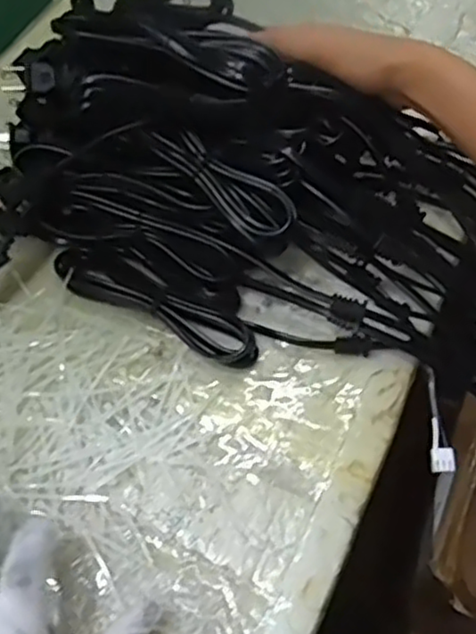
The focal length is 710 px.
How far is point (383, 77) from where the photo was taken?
452 mm

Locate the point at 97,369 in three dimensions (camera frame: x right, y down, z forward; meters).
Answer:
(-0.088, 0.033, 0.456)

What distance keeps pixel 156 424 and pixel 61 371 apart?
0.228 ft

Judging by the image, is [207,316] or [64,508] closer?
[64,508]

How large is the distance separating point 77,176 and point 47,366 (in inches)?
5.02

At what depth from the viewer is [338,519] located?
41.3cm

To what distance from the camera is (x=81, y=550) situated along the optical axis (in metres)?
0.402

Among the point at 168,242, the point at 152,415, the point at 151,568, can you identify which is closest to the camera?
the point at 151,568

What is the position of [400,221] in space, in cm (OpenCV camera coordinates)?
(11.8, -6.9, 50.9)

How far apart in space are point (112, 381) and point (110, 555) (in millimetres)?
106

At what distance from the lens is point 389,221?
0.513m

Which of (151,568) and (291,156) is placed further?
(291,156)

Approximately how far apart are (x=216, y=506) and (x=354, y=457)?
8.8 cm

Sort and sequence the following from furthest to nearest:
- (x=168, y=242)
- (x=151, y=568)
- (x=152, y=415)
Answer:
(x=168, y=242) > (x=152, y=415) > (x=151, y=568)

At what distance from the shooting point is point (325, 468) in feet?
1.402

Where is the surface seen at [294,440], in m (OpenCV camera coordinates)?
(0.035, 0.076, 0.439)

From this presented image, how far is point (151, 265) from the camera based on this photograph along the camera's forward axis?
1.625 ft

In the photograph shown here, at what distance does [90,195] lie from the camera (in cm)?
48.2

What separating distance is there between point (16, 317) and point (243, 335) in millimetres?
149

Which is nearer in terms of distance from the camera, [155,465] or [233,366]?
[155,465]

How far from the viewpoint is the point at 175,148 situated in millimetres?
458

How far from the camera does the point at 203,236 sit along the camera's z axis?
1.568 ft

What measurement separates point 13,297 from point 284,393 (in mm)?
191
